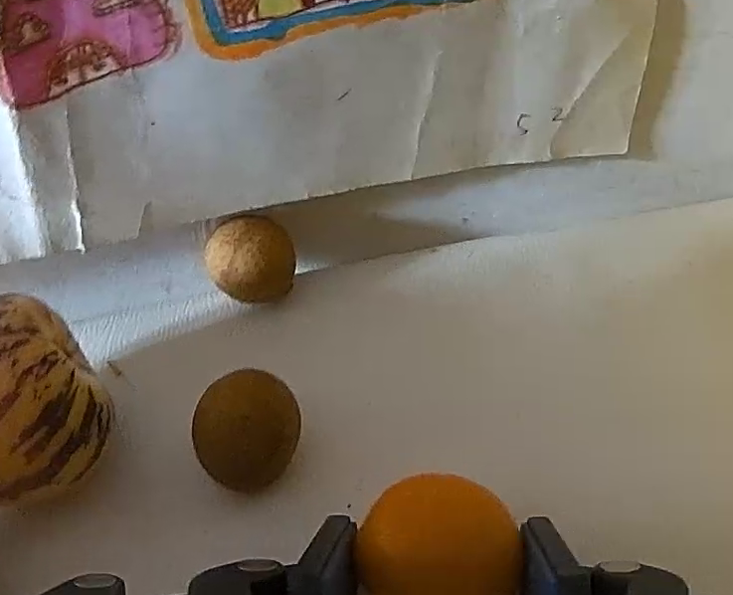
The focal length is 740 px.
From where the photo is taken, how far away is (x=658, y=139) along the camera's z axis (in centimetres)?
23.7

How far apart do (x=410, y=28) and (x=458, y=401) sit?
3.93 inches

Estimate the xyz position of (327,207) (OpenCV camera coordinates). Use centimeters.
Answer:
(-1.2, -2.7, 22.5)

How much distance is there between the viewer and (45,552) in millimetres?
166

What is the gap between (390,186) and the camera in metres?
0.226

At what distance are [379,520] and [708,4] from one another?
18.7cm

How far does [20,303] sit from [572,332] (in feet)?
0.493

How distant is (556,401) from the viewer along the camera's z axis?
0.192 meters

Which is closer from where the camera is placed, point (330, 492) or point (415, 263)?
point (330, 492)

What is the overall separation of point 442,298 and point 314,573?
4.92 inches

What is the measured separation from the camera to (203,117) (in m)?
0.189

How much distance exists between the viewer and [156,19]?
16.9cm

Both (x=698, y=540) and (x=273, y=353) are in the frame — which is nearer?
(x=698, y=540)

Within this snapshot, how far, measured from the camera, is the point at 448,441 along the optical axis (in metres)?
0.185

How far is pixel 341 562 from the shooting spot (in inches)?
4.77

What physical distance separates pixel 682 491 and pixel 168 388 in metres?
0.140

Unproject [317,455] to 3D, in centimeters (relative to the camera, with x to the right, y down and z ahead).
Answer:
(-1.3, 3.9, 18.5)

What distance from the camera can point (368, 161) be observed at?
0.698 ft

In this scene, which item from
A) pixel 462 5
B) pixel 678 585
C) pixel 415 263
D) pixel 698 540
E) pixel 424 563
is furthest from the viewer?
pixel 415 263

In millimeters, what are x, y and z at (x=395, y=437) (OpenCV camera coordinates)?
(7, 35, 187)

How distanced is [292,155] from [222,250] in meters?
0.034

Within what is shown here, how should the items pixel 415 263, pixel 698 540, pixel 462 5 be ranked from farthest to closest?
1. pixel 415 263
2. pixel 462 5
3. pixel 698 540

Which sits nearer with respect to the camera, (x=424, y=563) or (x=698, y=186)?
(x=424, y=563)
